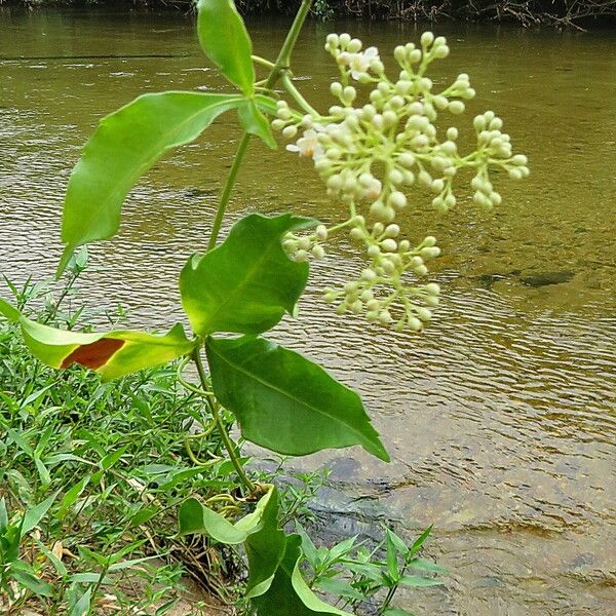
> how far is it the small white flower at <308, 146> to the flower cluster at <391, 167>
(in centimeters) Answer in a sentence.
I'd say 3.7 centimetres.
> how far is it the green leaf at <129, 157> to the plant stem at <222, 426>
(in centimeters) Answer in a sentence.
I'd say 12.7 centimetres.
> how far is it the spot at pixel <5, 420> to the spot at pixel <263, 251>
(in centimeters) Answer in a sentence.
I'd say 35.9 centimetres.
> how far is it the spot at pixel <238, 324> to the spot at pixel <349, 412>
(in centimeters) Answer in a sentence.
I'd say 6.1 centimetres.
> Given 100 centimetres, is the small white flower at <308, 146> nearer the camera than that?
yep
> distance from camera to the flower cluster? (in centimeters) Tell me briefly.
49.2 centimetres or so.
